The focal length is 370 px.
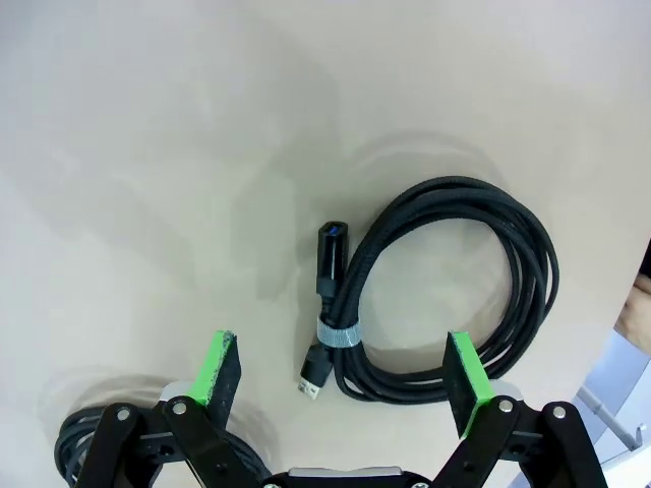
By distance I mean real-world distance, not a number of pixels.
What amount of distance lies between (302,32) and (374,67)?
3.4 centimetres

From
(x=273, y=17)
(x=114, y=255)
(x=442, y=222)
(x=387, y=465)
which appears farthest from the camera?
(x=387, y=465)

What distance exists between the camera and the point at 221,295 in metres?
0.166

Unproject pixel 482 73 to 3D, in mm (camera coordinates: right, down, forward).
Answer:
(74, -86, 152)

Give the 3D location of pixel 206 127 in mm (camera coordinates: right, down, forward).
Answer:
(-50, -51, 139)

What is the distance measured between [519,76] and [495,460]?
6.76 inches

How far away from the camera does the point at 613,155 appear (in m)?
0.184

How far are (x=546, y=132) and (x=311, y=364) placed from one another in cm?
17.6

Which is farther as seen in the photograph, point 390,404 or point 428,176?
point 390,404

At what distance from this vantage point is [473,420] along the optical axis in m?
0.100

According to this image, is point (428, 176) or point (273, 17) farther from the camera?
point (428, 176)

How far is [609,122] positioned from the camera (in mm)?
175

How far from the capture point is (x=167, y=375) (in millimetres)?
176

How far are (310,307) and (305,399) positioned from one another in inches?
2.38

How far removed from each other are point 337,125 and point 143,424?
0.132 metres

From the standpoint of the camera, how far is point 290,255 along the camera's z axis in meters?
0.166

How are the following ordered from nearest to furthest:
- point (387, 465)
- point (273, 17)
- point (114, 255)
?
1. point (273, 17)
2. point (114, 255)
3. point (387, 465)

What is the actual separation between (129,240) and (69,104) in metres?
0.068

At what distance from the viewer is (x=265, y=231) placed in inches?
6.29

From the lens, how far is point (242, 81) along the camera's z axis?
13.5 centimetres

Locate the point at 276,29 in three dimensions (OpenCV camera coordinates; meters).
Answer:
(-0.021, -0.091, 0.130)

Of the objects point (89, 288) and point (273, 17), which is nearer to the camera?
point (273, 17)

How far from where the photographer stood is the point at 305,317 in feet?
0.588
